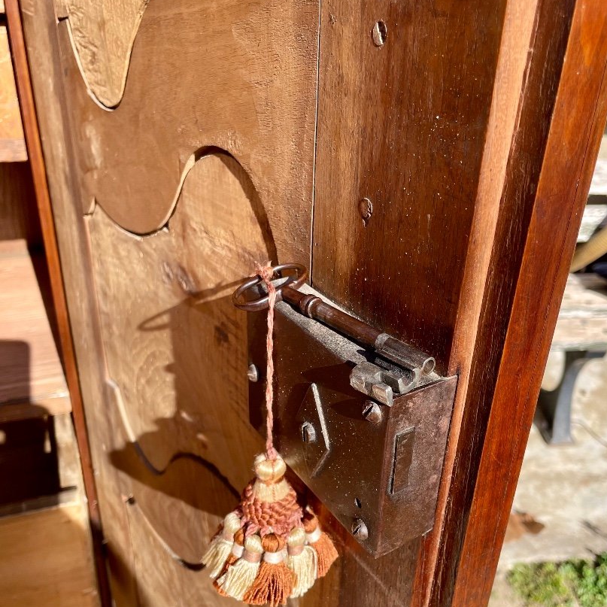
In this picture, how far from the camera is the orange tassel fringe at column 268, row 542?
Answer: 58.4 cm.
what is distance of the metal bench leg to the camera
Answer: 228.9 cm.
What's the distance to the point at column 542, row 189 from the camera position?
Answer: 43.1 cm.
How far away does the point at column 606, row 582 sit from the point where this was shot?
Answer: 188.5 cm.
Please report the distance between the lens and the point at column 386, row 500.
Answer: 49.5 cm.
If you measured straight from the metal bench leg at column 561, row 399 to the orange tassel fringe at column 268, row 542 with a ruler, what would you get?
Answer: 180.9 cm.
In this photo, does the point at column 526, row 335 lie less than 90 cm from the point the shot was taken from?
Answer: Yes.
